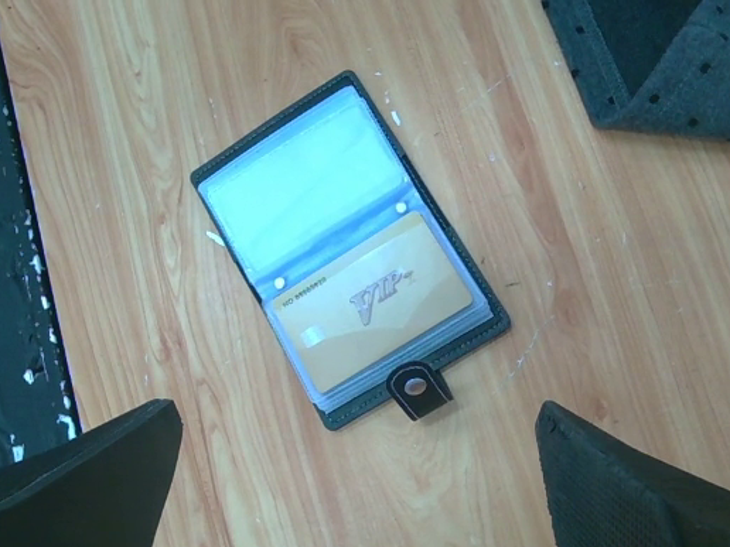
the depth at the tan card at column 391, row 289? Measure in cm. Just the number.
28.9

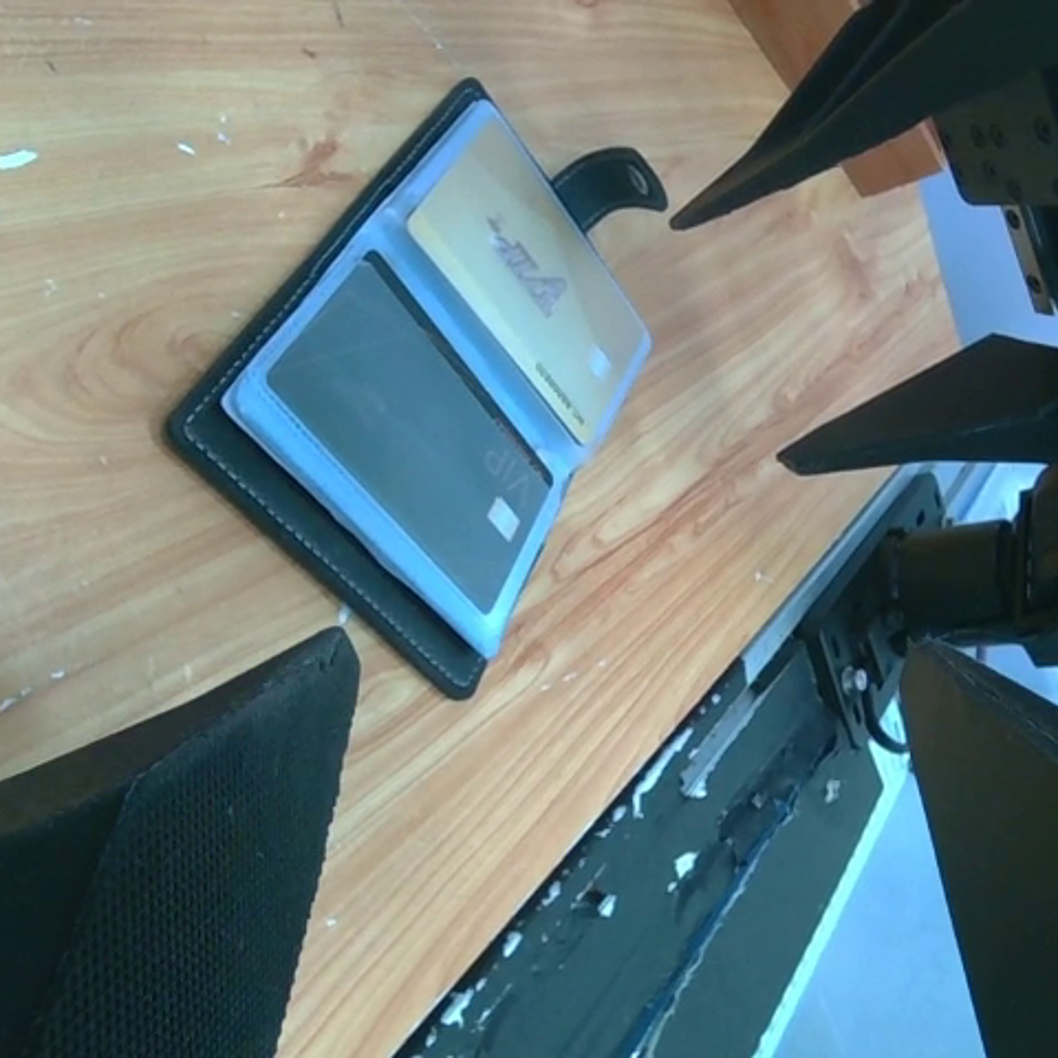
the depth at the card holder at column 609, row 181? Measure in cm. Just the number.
30.9

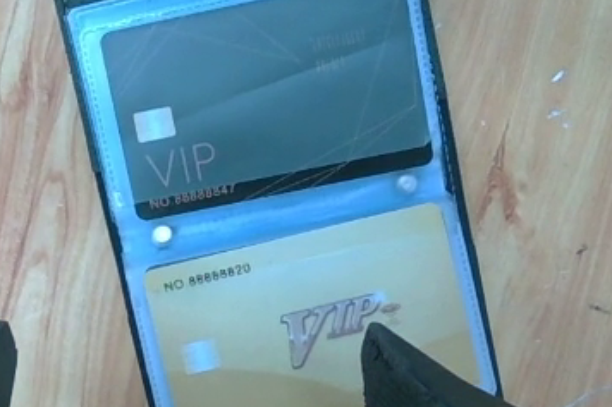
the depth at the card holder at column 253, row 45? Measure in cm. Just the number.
20.5

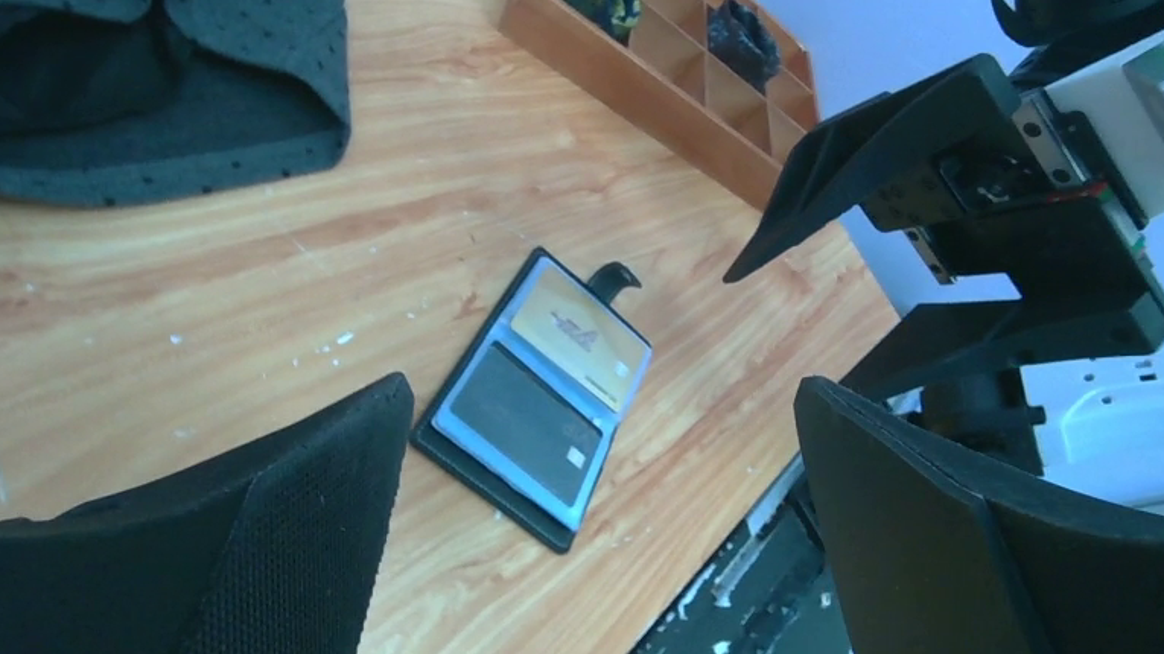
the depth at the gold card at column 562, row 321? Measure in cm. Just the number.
39.0

